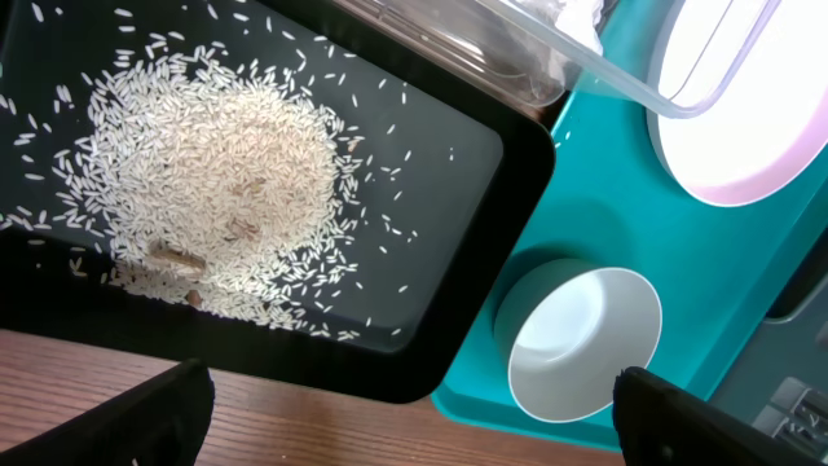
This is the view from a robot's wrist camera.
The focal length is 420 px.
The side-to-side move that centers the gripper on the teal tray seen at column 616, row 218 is fifteen centimetres to the right.
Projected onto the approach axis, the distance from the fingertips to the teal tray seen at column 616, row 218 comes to twenty-two centimetres.
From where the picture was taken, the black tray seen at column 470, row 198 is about twenty-seven centimetres away.
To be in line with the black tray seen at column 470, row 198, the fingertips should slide four centimetres to the right.
